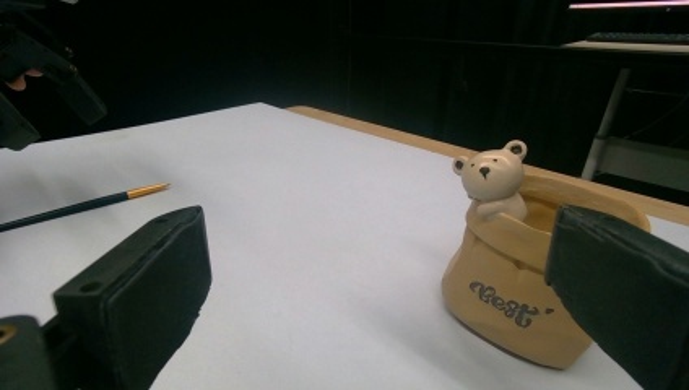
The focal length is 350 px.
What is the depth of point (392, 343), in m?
0.196
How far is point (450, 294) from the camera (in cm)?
20.6
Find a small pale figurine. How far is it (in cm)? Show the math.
Pixel: (491, 173)
Edges: (489, 150), (489, 216)
Size in the image = 216 − 150 = 66 px
Actual size ≈ 3.2 cm
Depth = focal length × actual size ÷ size in the image = 350 × 3.2 ÷ 66 = 17.0 cm
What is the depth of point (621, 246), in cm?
6.7
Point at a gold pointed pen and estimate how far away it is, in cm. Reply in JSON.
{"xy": [142, 190], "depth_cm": 35.0}
